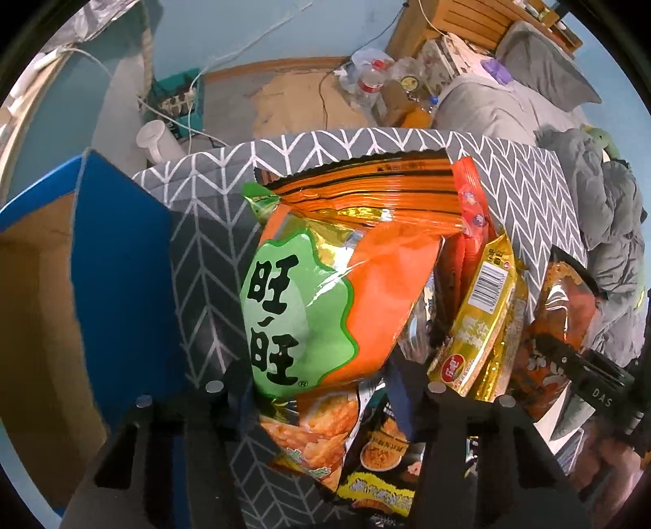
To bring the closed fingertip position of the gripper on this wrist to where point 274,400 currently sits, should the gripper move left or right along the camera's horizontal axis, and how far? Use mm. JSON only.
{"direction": "left", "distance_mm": 18}

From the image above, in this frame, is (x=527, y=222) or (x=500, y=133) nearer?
(x=527, y=222)

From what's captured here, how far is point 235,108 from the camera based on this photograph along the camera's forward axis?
0.889 meters

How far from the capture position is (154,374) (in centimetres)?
11.8

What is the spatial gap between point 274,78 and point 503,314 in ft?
4.293

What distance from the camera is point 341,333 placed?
0.071m

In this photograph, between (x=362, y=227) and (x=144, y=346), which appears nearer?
(x=362, y=227)

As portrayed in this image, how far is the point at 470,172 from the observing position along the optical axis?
17.8cm

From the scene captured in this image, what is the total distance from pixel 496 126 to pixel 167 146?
1.101 m

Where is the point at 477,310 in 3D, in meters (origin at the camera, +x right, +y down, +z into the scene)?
(0.100, 0.024, 0.137)

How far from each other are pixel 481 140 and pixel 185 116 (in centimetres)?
102.3

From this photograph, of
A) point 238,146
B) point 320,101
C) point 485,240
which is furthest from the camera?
point 320,101

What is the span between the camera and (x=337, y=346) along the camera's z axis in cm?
7.1

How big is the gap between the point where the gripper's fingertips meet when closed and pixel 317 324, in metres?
0.063

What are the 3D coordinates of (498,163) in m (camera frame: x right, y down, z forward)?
(0.211, -0.133, 0.223)

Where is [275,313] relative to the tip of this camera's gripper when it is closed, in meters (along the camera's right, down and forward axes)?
(-0.015, -0.022, -0.054)

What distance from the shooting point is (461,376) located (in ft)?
0.440

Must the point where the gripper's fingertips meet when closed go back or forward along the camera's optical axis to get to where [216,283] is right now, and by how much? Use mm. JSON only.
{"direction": "forward", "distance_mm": 46}

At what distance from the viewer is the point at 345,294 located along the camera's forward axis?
0.070 meters

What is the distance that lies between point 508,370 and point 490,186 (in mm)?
191

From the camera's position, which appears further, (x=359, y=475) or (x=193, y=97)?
(x=193, y=97)

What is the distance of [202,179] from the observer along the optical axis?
0.180 metres

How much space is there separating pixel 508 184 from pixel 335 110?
3.188ft

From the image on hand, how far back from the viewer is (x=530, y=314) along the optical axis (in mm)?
214

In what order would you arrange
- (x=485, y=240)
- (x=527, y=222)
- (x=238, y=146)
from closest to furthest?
(x=485, y=240)
(x=238, y=146)
(x=527, y=222)

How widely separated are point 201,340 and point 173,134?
0.991 meters

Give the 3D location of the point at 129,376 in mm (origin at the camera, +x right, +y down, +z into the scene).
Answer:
(-99, 52, 91)
